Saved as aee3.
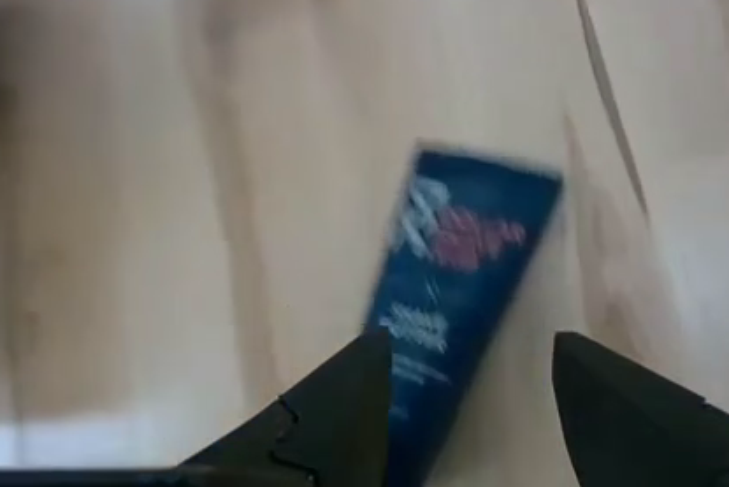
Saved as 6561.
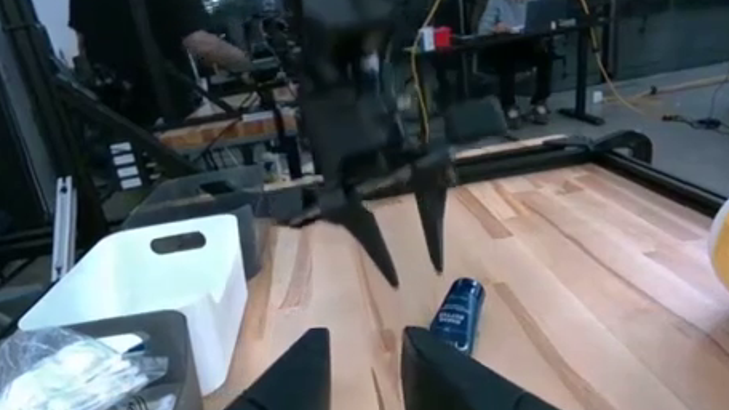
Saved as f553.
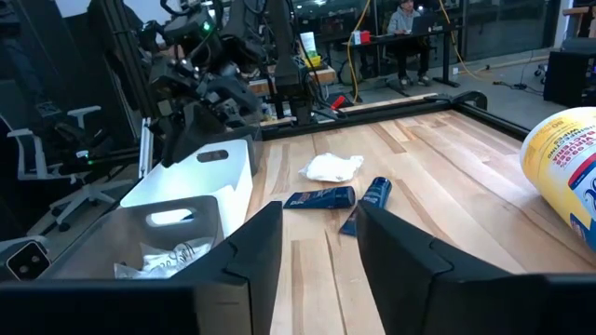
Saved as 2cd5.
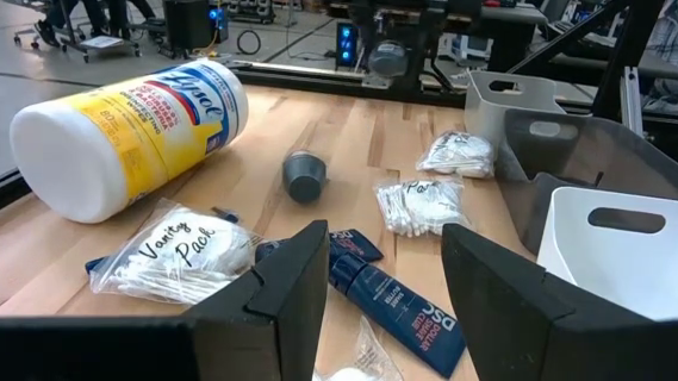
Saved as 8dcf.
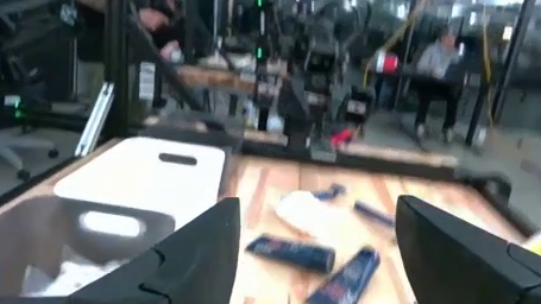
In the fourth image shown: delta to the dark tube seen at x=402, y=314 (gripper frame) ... 2 cm to the right; 13 cm down; 12 cm forward
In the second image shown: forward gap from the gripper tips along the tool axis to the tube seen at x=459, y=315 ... 26 cm
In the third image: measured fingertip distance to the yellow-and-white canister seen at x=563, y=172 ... 30 cm
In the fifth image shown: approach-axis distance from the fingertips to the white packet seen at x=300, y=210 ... 38 cm
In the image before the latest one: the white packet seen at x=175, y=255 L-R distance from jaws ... 13 cm to the left
